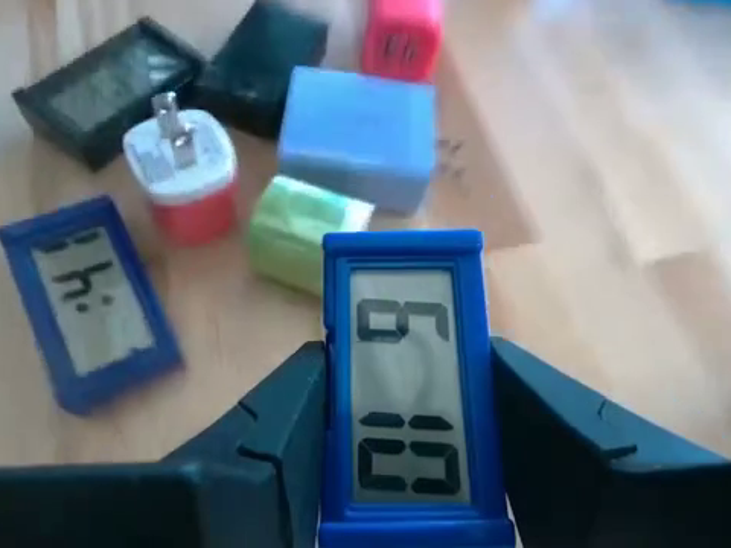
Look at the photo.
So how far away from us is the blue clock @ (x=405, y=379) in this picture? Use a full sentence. The blue clock @ (x=405, y=379) lies at roughly 9.6 cm from the camera.
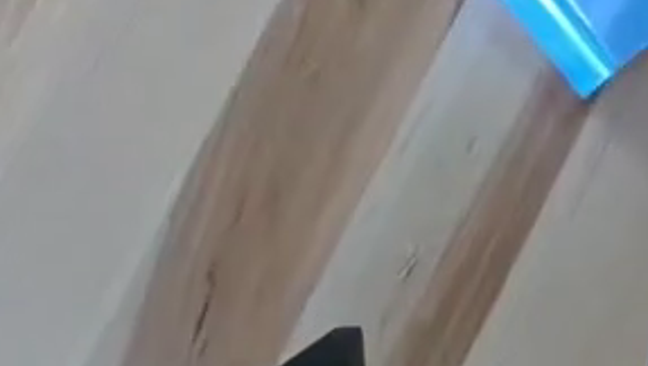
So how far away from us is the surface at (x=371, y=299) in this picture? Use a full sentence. The surface at (x=371, y=299) lies at roughly 19.3 cm from the camera.
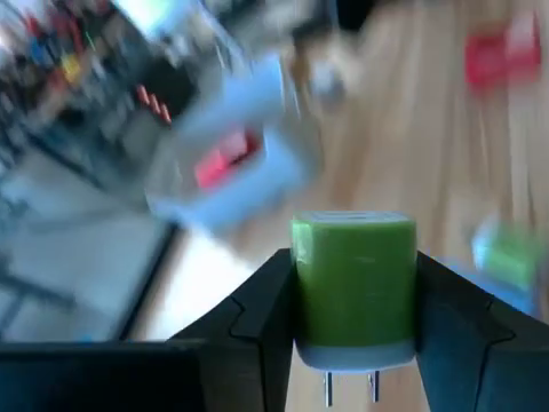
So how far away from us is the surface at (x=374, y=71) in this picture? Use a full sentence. The surface at (x=374, y=71) lies at roughly 44.1 cm from the camera.
